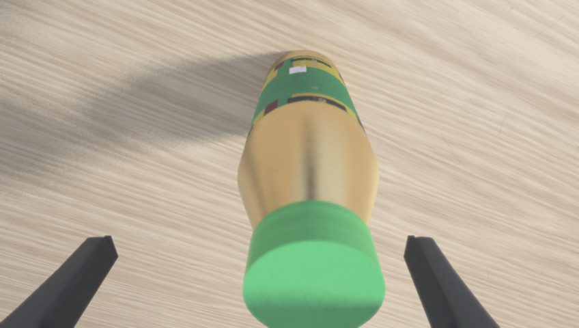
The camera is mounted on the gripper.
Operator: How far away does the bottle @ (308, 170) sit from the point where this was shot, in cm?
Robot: 8.3
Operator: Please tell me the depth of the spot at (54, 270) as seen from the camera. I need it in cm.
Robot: 26.9
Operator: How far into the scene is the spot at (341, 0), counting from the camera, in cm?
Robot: 16.8
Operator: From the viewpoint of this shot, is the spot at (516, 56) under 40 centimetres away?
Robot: Yes.
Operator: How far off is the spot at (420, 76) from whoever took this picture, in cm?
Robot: 18.6
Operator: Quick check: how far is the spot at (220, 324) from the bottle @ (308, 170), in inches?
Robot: 10.6
